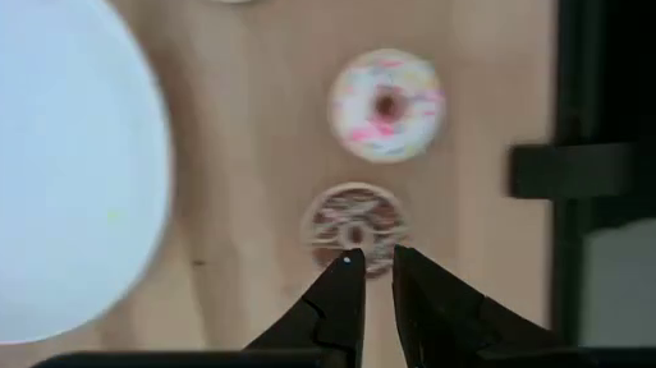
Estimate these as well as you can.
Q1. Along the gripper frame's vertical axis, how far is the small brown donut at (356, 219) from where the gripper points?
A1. For the arm to point straight at the small brown donut at (356, 219), its up/down shift in the gripper's frame is 1.2 inches down.

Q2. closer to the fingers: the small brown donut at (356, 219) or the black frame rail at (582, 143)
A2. The answer is the small brown donut.

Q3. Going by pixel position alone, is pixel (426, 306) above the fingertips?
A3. No.

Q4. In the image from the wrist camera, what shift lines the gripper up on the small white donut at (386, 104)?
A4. Move the gripper 0.5 inches right and 1.0 inches up.

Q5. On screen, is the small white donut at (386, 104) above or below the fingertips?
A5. In the image, the small white donut at (386, 104) is above the fingertips.

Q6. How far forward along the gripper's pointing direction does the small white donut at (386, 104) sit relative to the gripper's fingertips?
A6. Estimated 3.7 inches.

